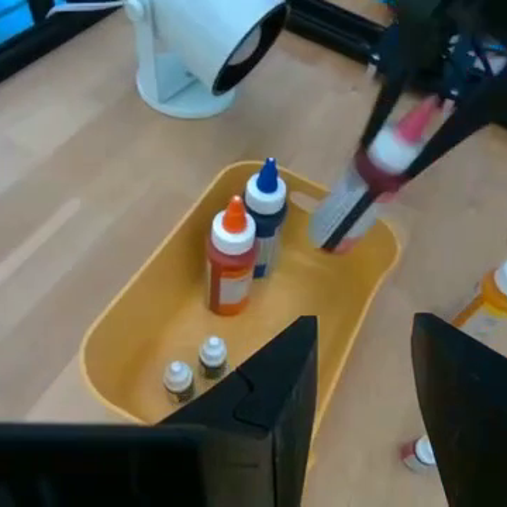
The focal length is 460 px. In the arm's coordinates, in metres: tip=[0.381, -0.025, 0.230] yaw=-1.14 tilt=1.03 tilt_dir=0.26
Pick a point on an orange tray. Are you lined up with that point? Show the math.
Orange tray: at (149, 330)
Spot straight below the gripper: (236, 503)
Offset right in the picture ≈ -0.072 m
Offset up in the picture ≈ 0.101 m
Picture right, in the arm's axes = (cos(yaw), sin(yaw)) = (cos(-1.14), sin(-1.14)) = (0.418, -0.909)
Picture up, in the arm's axes = (-sin(yaw), cos(yaw)) = (0.909, 0.418)
Move = offset right × picture right + offset up × picture up = -0.072 × (0.418, -0.909) + 0.101 × (0.909, 0.418) = (0.062, 0.108) m
Goal = tip + move = (0.381, -0.025) + (0.062, 0.108) = (0.443, 0.083) m
Length of the move = √(0.062² + 0.108²) = 0.125 m
Lined up (within 0.02 m)? 0.125 ≥ 0.02, so no
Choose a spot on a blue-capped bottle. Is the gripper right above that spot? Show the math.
Blue-capped bottle: at (266, 188)
Spot straight below the gripper: (236, 503)
Offset right in the picture ≈ -0.008 m, after correcting for the viewing angle (in raw pixels, the point is right of the landing spot)
Offset up in the picture ≈ 0.173 m
Picture right, in the arm's axes = (cos(yaw), sin(yaw)) = (cos(-1.14), sin(-1.14)) = (0.418, -0.909)
Picture up, in the arm's axes = (-sin(yaw), cos(yaw)) = (0.909, 0.418)
Move = offset right × picture right + offset up × picture up = -0.008 × (0.418, -0.909) + 0.173 × (0.909, 0.418) = (0.154, 0.080) m
Goal = tip + move = (0.381, -0.025) + (0.154, 0.080) = (0.535, 0.055) m
Length of the move = √(0.154² + 0.080²) = 0.174 m
Lined up (within 0.02 m)? 0.174 ≥ 0.02, so no
